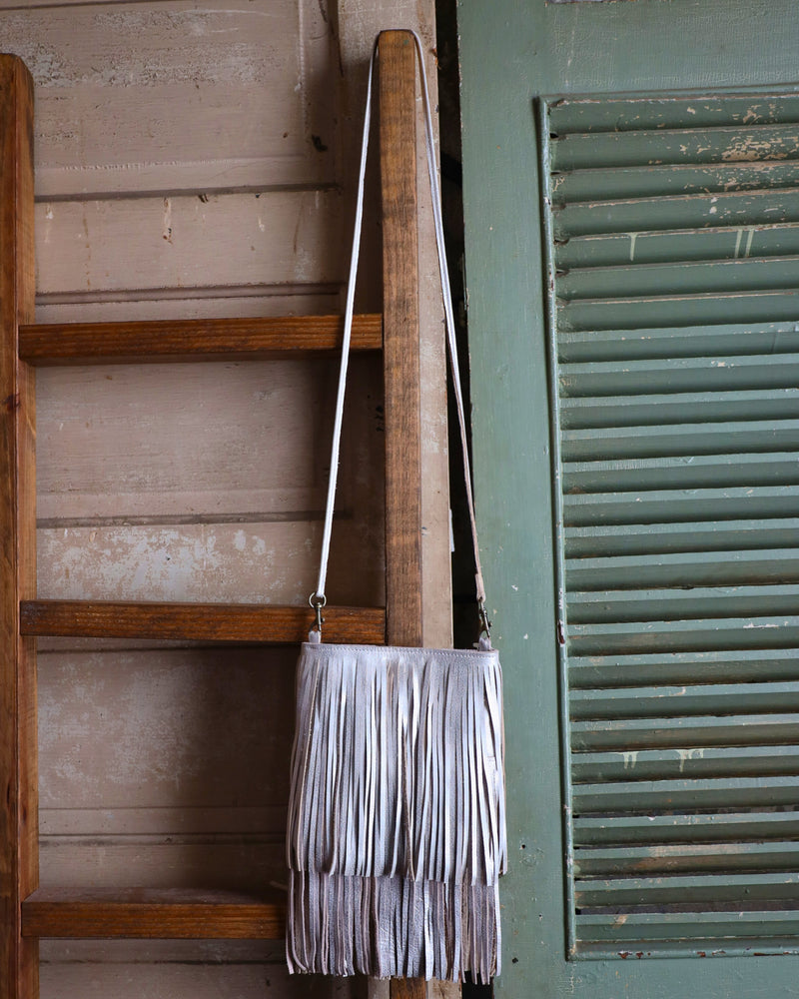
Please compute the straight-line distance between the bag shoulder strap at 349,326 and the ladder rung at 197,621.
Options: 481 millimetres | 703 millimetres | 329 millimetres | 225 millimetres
329 millimetres
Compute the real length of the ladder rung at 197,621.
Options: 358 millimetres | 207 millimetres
358 millimetres
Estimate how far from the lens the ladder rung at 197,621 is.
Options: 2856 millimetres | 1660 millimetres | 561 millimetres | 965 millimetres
965 millimetres
